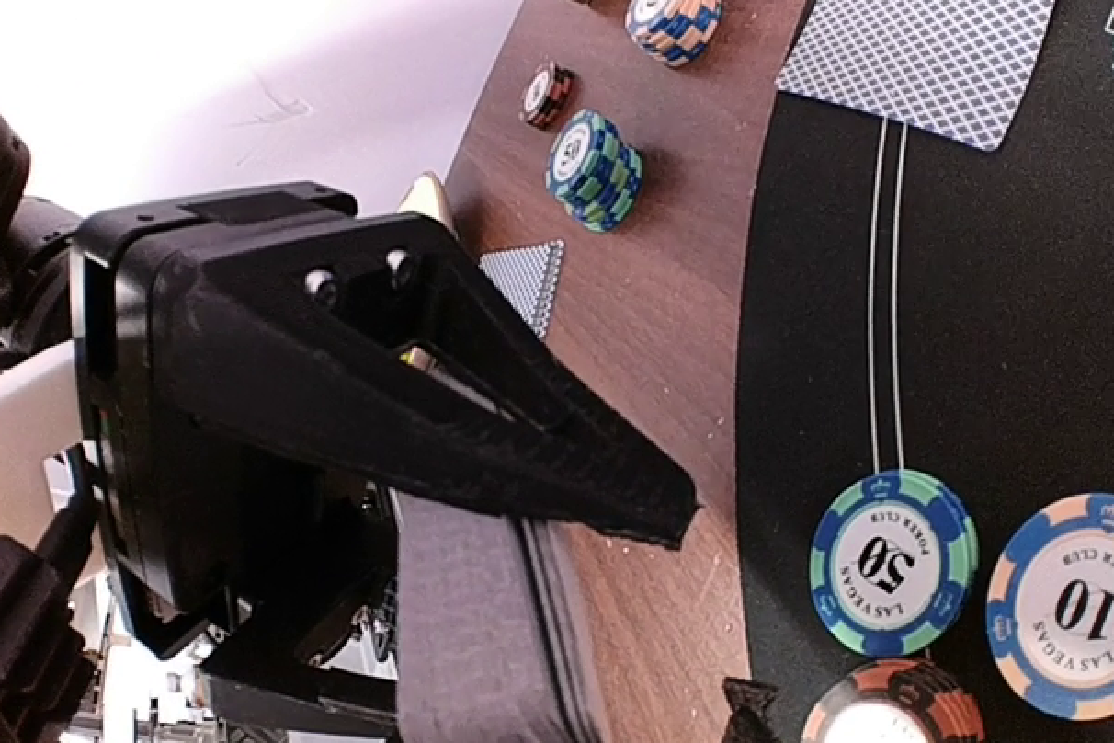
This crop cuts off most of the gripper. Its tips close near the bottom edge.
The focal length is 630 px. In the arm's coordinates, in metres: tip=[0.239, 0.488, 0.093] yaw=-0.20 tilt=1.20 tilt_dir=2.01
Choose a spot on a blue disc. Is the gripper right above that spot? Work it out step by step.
Blue disc: at (1068, 585)
Spot straight below the gripper: (801, 709)
Error right in the image ≈ 0.062 m
Error up in the image ≈ 0.016 m
Image right, in the arm's axes = (cos(yaw), sin(yaw)) = (cos(-0.20), sin(-0.20)) = (0.980, -0.199)
Image up, in the arm's axes = (-sin(yaw), cos(yaw)) = (0.199, 0.980)
Move = error right × image right + error up × image up = 0.062 × (0.980, -0.199) + 0.016 × (0.199, 0.980) = (0.064, 0.003) m
Target = tip + move = (0.239, 0.488) + (0.064, 0.003) = (0.303, 0.491) m
Length of the move = √(0.064² + 0.003²) = 0.064 m
Lined up (within 0.02 m)? 0.064 ≥ 0.02, so no
